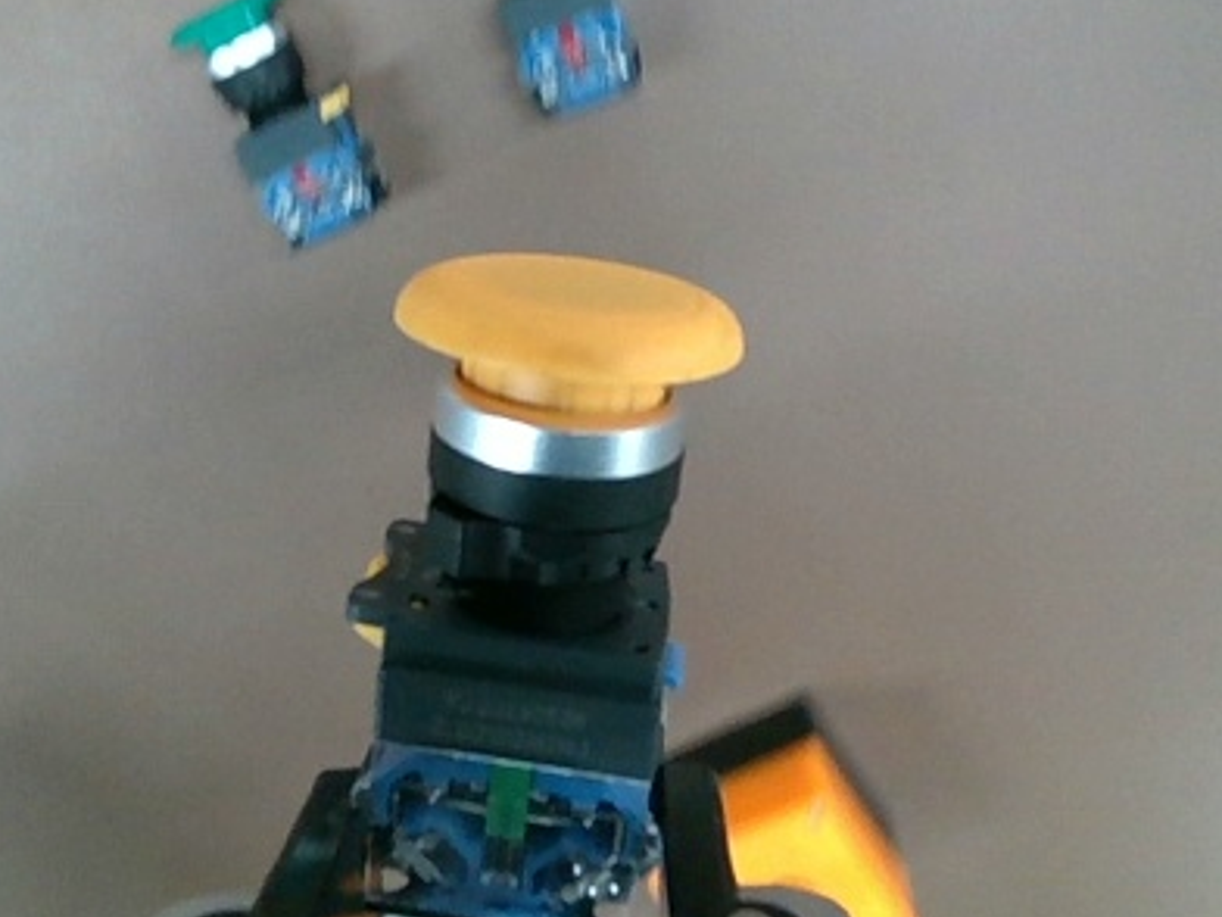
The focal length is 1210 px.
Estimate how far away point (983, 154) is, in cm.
39.6
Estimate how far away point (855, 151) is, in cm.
39.8
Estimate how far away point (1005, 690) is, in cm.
47.6
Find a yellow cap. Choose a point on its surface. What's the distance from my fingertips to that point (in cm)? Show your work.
Where the fingertips would meet: pixel (514, 831), depth ≈ 16.4 cm
Yellow cap: pixel (559, 329), depth ≈ 13.3 cm
Forward = object depth - fingertip depth = 13.3 - 16.4 = -3.1 cm
Right of the fingertips ≈ 0.7 cm
Down from the fingertips ≈ -6.7 cm
Total distance = sqrt(forward^2 + right^2 + down^2) = sqrt((-3.1)^2 + 0.7^2 + (-6.7)^2) = 7.4 cm
